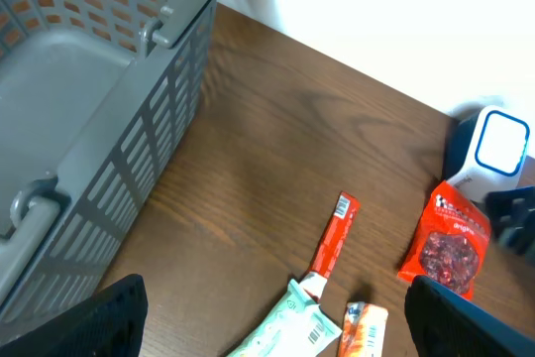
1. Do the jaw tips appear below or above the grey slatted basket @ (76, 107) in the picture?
below
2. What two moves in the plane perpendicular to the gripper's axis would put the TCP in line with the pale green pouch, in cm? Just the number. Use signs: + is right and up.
3, -25
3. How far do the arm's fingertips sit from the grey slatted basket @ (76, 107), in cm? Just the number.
42
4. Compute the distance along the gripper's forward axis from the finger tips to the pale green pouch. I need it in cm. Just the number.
18
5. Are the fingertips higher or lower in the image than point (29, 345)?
higher
